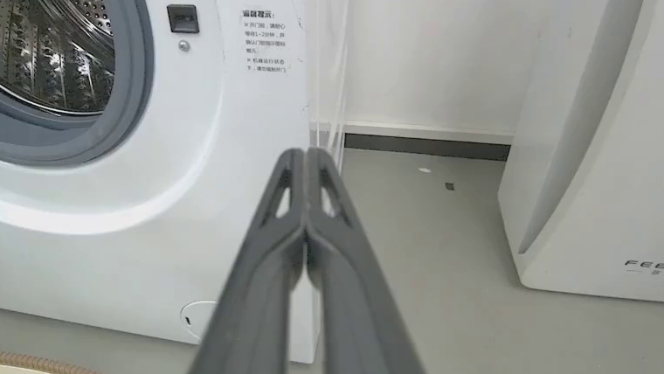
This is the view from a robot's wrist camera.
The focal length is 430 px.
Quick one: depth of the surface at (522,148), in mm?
702 mm.
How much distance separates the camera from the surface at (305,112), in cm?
33.1 cm.
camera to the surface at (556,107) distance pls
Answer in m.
0.570 m.
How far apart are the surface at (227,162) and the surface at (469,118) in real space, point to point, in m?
0.648 m.
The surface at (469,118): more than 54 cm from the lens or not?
Yes.
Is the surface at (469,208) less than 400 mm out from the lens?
No.
